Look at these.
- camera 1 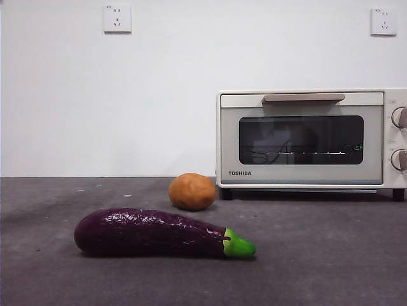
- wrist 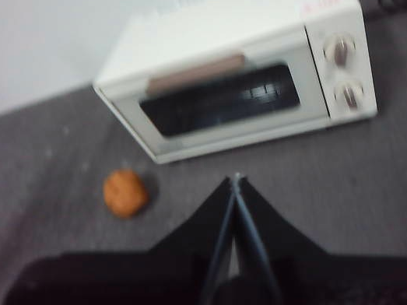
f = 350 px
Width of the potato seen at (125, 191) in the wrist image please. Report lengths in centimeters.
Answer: 7.4
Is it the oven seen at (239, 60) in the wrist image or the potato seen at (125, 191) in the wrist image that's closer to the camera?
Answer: oven
